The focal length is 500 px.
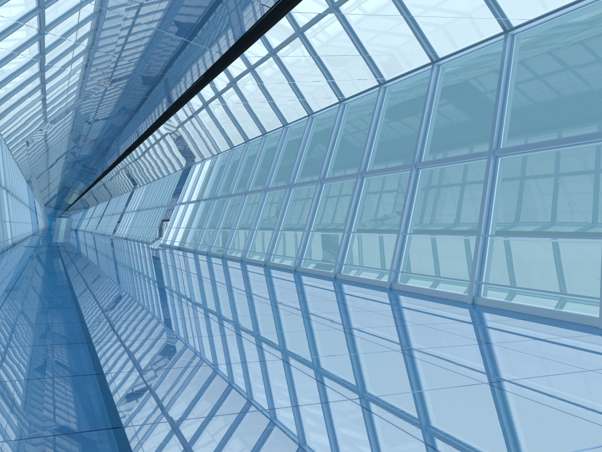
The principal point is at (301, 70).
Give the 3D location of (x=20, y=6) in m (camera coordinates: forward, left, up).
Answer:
(7.92, 4.47, 1.03)

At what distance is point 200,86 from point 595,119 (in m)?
56.7

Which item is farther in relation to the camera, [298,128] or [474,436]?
[298,128]

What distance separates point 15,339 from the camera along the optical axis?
13.0 ft

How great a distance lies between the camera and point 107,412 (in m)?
2.47

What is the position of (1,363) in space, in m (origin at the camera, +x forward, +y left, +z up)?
(3.28, 1.97, -1.93)

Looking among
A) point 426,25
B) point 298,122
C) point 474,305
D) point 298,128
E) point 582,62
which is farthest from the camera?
point 582,62

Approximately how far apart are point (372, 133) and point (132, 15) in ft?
21.9

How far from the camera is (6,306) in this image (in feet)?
18.2

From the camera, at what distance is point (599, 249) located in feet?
167

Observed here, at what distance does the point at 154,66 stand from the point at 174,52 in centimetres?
105

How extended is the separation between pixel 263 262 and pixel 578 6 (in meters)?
10.6

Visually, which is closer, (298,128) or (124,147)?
(124,147)

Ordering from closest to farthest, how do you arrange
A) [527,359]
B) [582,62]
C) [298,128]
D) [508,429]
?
[508,429] → [527,359] → [298,128] → [582,62]

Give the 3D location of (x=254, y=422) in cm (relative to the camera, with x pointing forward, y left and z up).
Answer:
(241, 23, -170)

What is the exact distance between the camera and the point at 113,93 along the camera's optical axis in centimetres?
1154

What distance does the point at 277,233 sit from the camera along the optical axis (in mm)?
14394

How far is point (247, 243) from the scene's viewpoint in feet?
52.4

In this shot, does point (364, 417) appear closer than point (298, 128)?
Yes

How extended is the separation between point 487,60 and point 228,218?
3406cm

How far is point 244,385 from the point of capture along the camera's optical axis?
118 inches

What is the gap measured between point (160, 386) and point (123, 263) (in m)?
10.7

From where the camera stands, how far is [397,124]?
46043mm
